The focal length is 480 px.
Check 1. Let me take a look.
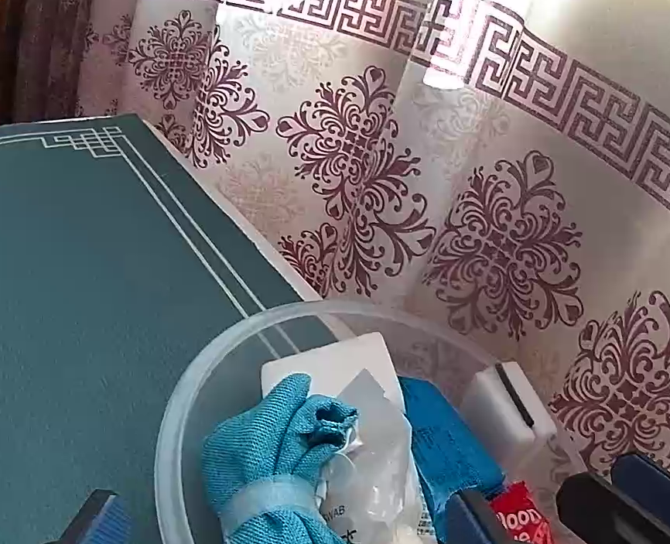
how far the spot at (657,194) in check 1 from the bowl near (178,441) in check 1 28.2 cm
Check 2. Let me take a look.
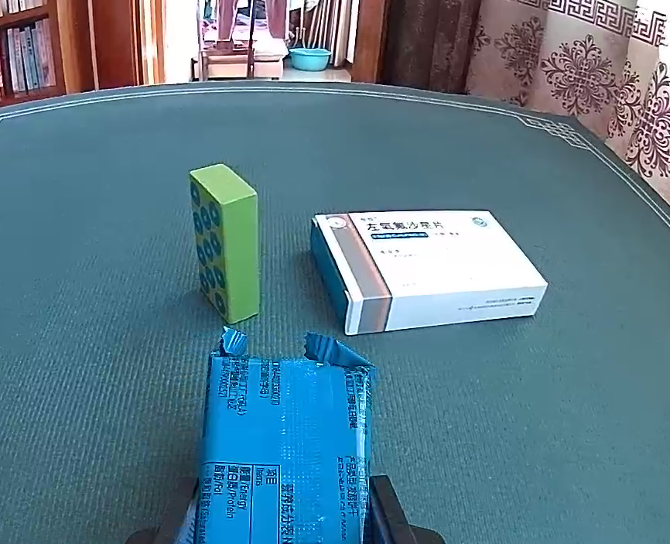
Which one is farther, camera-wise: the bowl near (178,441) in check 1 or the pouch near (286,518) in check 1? the bowl
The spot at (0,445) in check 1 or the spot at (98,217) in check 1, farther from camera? the spot at (98,217) in check 1
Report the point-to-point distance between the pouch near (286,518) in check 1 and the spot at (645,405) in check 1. 20.8 cm
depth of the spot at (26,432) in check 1 16.6 cm
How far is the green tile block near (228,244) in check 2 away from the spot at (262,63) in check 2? 333.5 cm
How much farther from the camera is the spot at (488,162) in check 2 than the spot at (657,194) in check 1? 13.8 cm
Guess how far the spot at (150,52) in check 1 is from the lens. 56.7 cm
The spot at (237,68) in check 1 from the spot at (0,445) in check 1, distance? 33.4 cm
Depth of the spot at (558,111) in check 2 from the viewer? 67.8 cm
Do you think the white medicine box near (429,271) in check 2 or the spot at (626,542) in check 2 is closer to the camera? the spot at (626,542) in check 2
